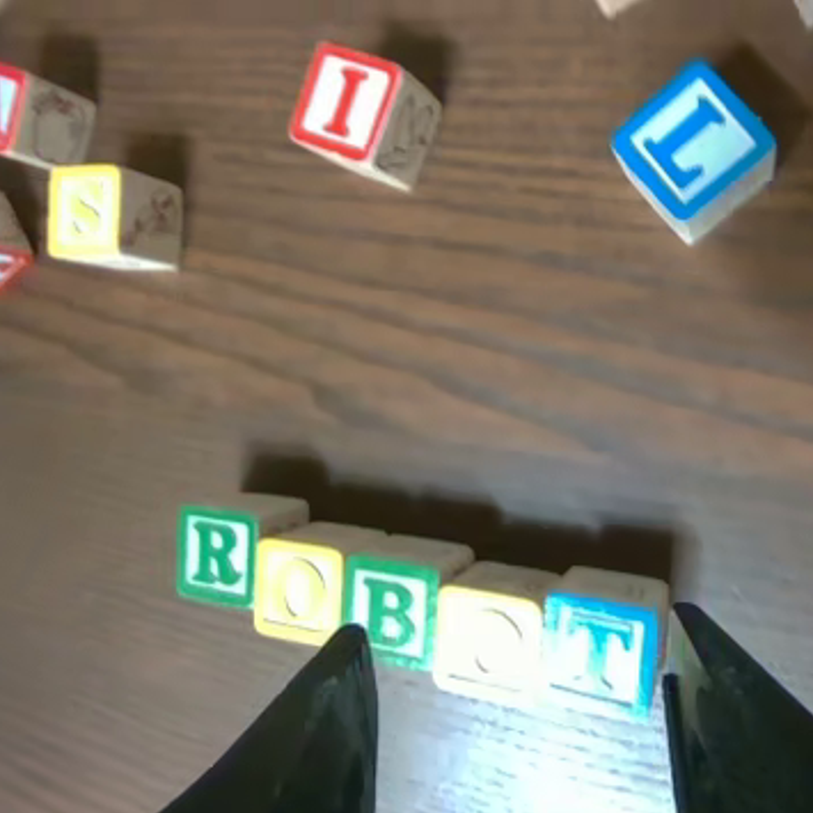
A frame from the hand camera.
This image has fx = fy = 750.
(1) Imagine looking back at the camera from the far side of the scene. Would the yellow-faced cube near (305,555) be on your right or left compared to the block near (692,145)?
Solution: right
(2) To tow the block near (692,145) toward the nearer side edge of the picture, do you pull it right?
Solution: yes
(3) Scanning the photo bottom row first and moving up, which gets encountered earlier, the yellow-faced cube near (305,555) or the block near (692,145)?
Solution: the yellow-faced cube
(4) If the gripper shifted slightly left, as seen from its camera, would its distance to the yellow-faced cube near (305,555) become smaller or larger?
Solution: smaller
